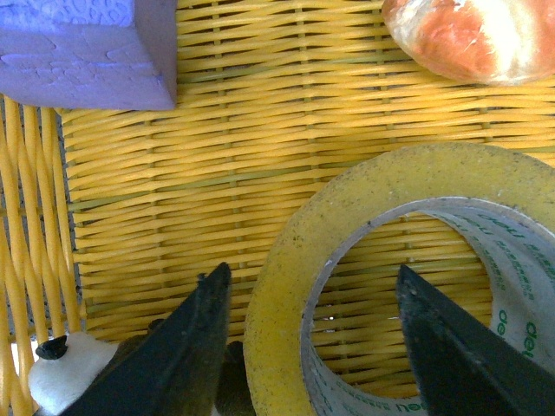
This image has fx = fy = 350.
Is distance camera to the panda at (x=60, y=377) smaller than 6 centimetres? no
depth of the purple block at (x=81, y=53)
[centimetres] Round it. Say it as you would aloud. nine centimetres
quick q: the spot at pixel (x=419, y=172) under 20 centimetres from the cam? yes
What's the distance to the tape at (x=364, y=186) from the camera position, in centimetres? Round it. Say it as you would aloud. nine centimetres
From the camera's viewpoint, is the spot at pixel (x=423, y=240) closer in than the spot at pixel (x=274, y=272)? no
